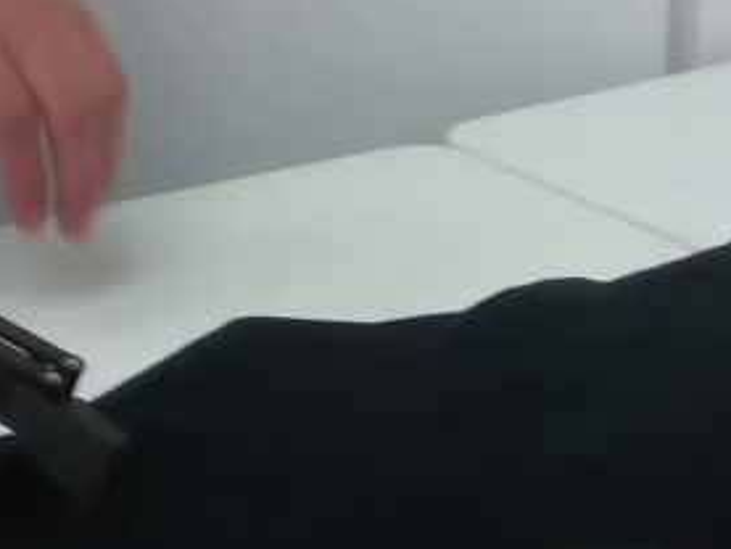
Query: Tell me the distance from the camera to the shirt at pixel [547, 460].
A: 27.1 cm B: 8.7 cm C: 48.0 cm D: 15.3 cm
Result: C
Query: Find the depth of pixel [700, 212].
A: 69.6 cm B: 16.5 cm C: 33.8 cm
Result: A
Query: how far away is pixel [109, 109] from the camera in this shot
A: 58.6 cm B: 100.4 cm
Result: A
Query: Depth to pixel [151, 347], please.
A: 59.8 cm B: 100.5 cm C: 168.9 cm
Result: A
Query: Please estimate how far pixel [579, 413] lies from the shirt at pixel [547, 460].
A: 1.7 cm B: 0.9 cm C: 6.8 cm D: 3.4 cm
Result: D
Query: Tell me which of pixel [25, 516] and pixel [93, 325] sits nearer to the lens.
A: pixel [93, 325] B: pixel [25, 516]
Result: B
